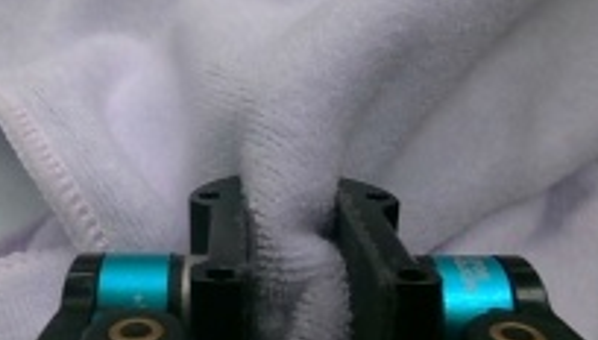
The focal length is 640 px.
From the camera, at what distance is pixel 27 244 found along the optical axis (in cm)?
17.1

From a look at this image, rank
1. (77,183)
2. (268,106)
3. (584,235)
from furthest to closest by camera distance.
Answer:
(584,235)
(77,183)
(268,106)

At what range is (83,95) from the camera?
0.522 ft

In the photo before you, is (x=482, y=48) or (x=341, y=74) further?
(x=482, y=48)

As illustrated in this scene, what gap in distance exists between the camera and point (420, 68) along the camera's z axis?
126 mm

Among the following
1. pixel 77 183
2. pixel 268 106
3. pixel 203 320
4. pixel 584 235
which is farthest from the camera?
pixel 584 235

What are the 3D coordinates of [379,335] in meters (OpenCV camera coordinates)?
(0.010, 0.021, 0.079)

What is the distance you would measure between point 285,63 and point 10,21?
0.119 metres

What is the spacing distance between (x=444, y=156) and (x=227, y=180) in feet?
0.180

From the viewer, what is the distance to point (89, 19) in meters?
0.178

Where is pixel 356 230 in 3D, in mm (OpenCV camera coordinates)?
(8, 9, 92)

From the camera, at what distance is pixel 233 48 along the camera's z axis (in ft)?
0.486

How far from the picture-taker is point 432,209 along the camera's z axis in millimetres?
145

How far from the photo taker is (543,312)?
0.081 m

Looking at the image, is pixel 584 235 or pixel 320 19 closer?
pixel 320 19

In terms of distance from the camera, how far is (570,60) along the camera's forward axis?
16.2cm

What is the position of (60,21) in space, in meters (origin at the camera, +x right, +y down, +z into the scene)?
(-0.070, -0.043, 0.181)

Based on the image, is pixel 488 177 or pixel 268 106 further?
pixel 488 177

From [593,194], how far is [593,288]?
2.8 centimetres

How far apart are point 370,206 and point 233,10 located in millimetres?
83

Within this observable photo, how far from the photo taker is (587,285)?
14.8 cm

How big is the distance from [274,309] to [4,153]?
0.131 meters
